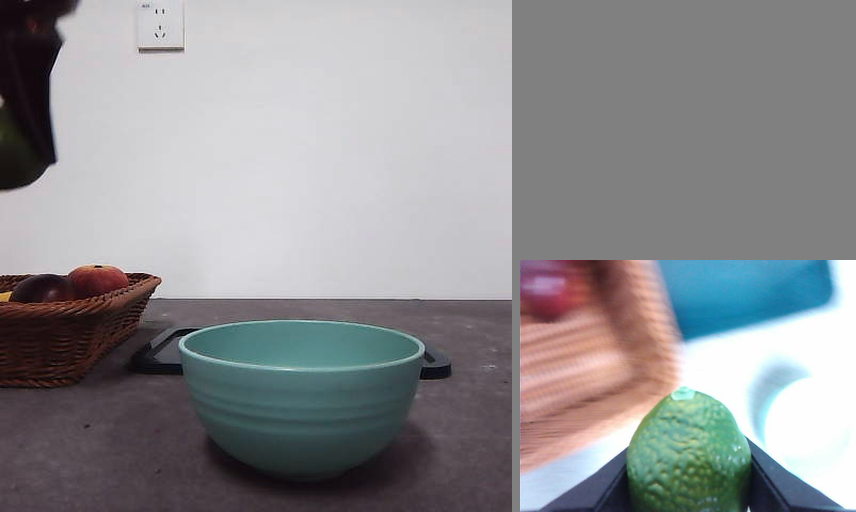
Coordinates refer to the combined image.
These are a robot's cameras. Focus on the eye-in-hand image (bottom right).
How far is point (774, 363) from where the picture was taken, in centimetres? Its depth is about 32.6 centimetres.
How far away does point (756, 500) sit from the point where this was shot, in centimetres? Roughly 9.2 centimetres from the viewpoint.
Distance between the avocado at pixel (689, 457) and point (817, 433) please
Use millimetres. Close to 324 millimetres.
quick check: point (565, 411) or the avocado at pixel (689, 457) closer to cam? The avocado at pixel (689, 457) is the nearer one.
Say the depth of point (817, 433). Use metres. Point (817, 433) sits about 0.342 metres away.
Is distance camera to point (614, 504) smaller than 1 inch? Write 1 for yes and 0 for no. 0
